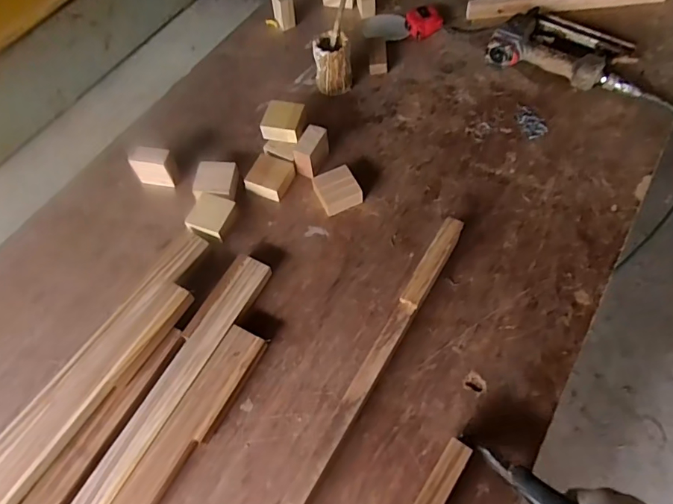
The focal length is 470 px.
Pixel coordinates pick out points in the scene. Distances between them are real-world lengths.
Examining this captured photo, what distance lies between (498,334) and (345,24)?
0.689m

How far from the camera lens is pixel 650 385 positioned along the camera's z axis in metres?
1.265

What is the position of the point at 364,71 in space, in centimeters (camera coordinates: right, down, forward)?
(5.2, -33.7, 87.2)

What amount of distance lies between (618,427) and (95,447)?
4.048ft

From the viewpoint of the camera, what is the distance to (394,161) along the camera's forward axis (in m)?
0.783

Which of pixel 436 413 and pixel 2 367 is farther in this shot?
pixel 2 367

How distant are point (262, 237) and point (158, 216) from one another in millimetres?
180

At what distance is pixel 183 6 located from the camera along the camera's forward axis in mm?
2171

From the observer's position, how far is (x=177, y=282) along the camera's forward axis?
676 millimetres

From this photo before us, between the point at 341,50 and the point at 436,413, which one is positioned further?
the point at 341,50

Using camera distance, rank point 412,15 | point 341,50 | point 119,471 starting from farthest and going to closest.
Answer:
point 412,15 → point 341,50 → point 119,471

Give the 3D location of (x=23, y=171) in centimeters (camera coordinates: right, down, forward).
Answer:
(-123.4, -31.6, 184.4)

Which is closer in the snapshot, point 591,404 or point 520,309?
point 520,309

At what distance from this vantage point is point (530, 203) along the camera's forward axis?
2.373 feet

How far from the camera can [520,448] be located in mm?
558

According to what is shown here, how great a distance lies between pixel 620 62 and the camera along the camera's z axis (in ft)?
2.685

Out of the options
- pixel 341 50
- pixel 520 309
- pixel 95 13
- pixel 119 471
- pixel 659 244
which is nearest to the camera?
pixel 119 471

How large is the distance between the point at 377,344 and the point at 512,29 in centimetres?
60.9

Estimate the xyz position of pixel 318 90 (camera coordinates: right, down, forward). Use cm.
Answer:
(-3.2, -29.7, 85.9)

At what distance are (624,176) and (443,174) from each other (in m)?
0.276

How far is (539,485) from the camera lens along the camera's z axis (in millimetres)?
494

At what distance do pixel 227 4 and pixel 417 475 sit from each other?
2.220 meters

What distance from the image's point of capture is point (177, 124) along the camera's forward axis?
835 millimetres
